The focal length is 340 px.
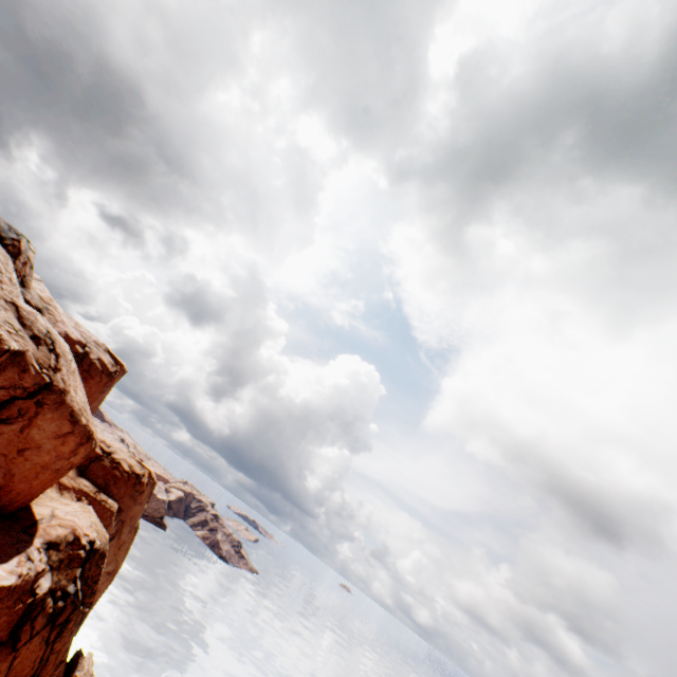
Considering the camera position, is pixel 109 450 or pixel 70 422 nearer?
pixel 70 422

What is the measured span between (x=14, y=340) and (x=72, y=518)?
52.1ft

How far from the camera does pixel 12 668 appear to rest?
68.7 feet

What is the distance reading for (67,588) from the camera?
24.8 m

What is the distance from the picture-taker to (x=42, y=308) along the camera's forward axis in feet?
99.8

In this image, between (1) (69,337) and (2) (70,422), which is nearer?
(2) (70,422)

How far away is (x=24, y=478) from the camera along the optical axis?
84.2 ft

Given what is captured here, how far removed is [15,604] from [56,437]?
1079 centimetres

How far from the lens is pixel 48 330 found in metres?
27.3

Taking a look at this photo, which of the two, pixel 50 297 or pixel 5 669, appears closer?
pixel 5 669

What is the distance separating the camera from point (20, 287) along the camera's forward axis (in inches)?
1107

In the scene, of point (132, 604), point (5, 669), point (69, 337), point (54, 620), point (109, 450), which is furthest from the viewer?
point (132, 604)

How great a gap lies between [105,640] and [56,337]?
45.7 m

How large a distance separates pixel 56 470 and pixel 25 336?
441 inches

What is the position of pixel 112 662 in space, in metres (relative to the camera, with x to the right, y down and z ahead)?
(-28.90, 41.49, 43.31)

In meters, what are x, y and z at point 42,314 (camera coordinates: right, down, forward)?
(-26.16, -2.11, 29.95)

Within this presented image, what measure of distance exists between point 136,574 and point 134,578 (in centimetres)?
195

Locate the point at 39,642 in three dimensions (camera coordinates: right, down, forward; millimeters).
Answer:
(-20139, 20496, 22812)

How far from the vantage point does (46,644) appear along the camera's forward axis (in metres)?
23.5

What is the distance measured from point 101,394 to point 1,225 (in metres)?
18.0

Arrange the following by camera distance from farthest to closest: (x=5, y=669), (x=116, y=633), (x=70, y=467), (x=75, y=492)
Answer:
(x=116, y=633)
(x=75, y=492)
(x=70, y=467)
(x=5, y=669)

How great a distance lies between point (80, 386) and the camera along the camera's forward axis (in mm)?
30969

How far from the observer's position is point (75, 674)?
3441 centimetres
